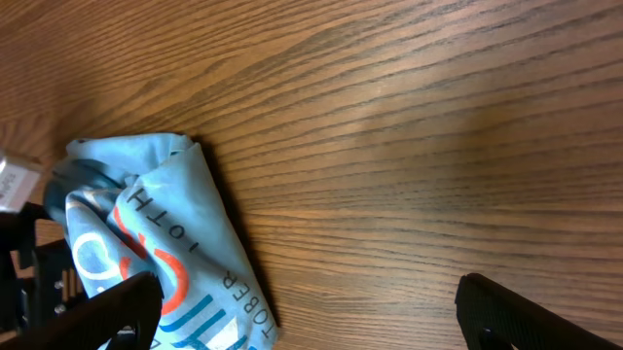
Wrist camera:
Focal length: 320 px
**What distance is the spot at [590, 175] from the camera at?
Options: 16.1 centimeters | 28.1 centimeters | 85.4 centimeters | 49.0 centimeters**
16.1 centimeters

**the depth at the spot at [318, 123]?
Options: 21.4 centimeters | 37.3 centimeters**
21.4 centimeters

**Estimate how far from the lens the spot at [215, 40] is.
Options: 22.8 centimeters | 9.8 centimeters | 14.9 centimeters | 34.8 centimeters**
22.8 centimeters

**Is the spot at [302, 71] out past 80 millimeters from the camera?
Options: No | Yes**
Yes

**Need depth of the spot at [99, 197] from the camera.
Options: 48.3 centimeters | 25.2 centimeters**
25.2 centimeters

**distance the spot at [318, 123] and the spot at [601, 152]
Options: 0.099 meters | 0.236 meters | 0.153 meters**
0.153 meters

